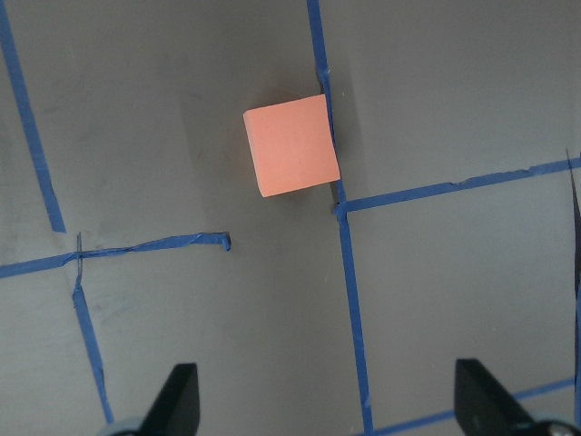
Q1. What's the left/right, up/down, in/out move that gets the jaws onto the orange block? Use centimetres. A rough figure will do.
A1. 2 cm left, then 10 cm up, then 15 cm forward

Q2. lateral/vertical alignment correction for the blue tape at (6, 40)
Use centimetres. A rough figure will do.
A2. 23 cm left, then 17 cm up

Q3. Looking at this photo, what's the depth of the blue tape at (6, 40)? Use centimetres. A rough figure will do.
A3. 31 cm

